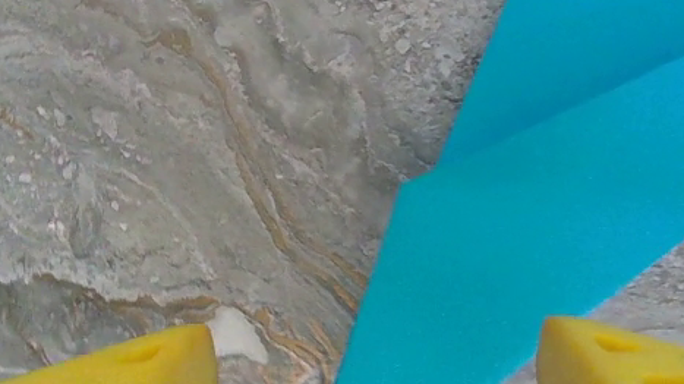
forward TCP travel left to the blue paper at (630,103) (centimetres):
4.9
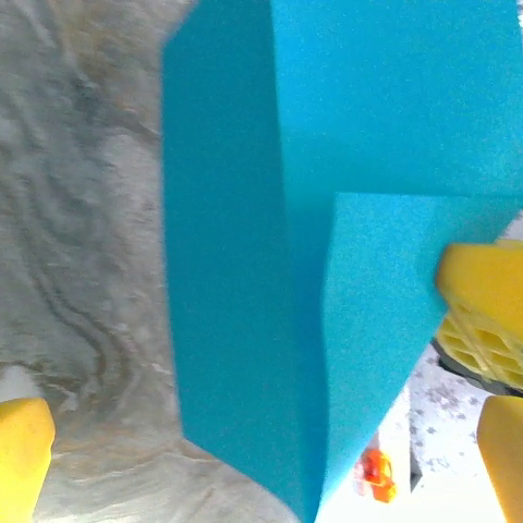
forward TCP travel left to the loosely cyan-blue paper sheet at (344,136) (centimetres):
5.4
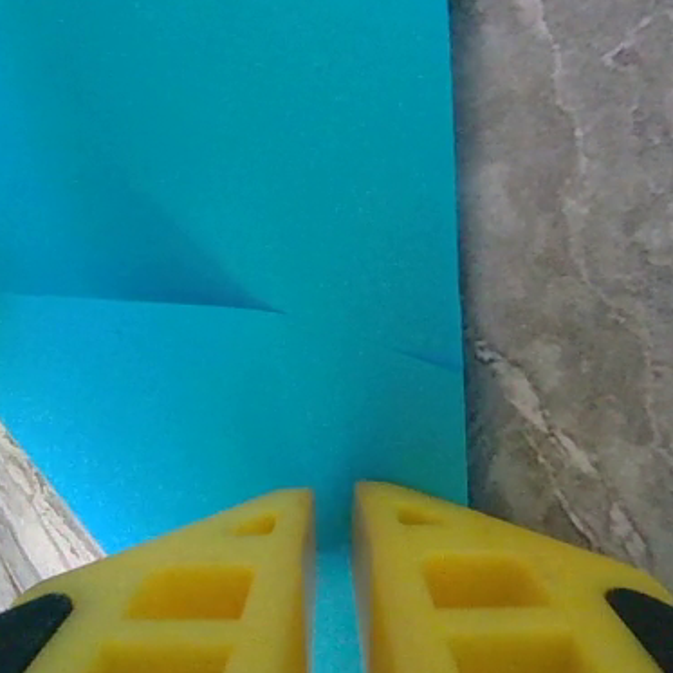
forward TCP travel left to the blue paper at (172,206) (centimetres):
2.6
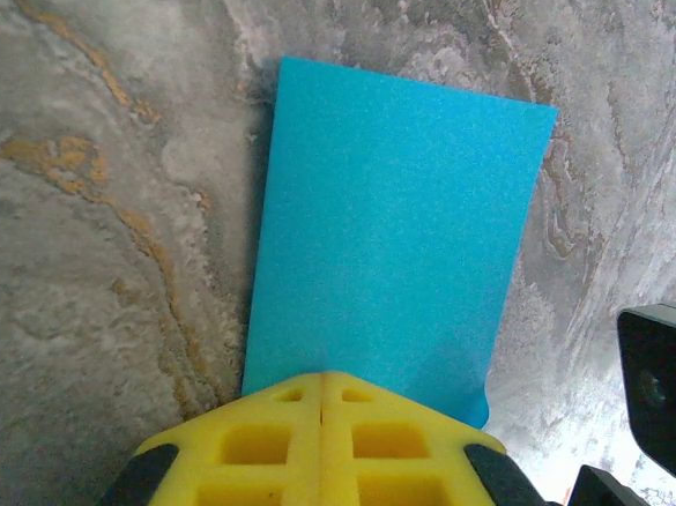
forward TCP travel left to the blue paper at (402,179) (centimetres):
1.0
